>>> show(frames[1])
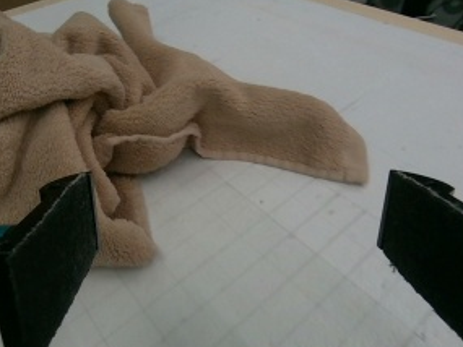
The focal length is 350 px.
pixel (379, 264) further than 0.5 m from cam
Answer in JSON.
{"result": false}

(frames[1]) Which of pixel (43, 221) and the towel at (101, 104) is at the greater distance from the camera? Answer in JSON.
{"result": "towel at (101, 104)"}

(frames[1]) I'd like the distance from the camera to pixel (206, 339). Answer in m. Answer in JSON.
{"result_m": 0.174}

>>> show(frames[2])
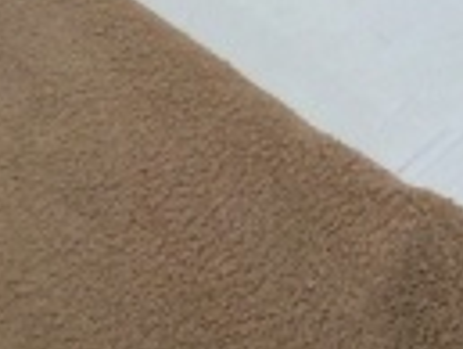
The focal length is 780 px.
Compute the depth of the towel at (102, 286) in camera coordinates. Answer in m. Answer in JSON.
{"result_m": 0.165}

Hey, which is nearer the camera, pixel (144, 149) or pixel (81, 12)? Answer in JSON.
{"result": "pixel (144, 149)"}

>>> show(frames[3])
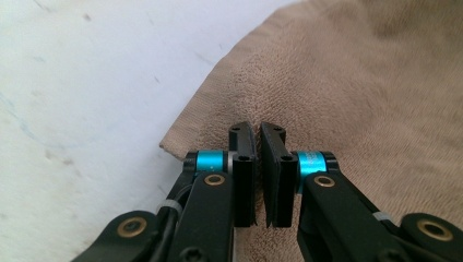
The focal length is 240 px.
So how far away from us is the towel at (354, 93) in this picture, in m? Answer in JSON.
{"result_m": 0.188}

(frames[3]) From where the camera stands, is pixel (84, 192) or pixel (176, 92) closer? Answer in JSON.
{"result": "pixel (84, 192)"}

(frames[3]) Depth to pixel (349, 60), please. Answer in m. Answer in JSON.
{"result_m": 0.203}

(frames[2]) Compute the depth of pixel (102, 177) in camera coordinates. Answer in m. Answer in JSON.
{"result_m": 0.184}

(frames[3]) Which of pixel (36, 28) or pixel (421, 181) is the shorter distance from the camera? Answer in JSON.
{"result": "pixel (421, 181)"}

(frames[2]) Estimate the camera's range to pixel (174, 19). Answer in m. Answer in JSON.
{"result_m": 0.269}

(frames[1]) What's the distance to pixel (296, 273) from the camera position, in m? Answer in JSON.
{"result_m": 0.200}

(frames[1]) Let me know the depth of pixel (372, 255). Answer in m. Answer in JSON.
{"result_m": 0.209}

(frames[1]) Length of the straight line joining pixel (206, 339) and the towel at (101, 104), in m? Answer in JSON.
{"result_m": 0.153}

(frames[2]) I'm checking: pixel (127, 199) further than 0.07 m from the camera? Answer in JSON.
{"result": true}

